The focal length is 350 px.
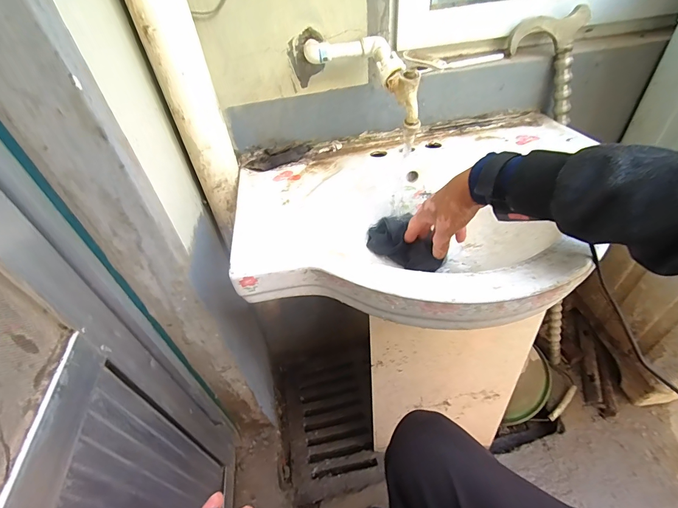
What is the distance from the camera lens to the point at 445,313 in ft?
1.26

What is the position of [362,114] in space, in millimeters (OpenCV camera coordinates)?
(45, -270, 679)

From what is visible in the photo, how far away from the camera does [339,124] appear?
68.0 centimetres

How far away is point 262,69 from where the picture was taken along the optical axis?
0.58 m

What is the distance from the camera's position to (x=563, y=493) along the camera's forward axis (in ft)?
2.74

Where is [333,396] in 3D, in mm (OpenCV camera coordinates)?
(-17, 462, 1139)

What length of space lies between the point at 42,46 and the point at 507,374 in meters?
0.83

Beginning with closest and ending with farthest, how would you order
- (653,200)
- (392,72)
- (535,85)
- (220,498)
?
(653,200), (220,498), (392,72), (535,85)

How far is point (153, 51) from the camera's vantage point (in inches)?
18.82

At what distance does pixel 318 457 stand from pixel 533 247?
831 mm

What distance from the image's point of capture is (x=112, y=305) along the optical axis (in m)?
0.49

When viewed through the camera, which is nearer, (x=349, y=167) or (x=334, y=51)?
(x=334, y=51)

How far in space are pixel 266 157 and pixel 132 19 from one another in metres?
0.27

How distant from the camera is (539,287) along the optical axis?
372mm

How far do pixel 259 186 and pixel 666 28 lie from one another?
873 mm

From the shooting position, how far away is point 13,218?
14.04 inches

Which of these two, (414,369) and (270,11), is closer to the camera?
(270,11)

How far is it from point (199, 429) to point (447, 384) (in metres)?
0.53

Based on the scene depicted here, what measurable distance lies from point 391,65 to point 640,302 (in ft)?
2.69

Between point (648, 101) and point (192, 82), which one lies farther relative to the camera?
point (648, 101)

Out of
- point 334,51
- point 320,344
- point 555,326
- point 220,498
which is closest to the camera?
point 220,498

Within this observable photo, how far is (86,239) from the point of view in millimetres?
435

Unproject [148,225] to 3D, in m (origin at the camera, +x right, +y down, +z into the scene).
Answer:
(-0.242, -0.036, 0.445)
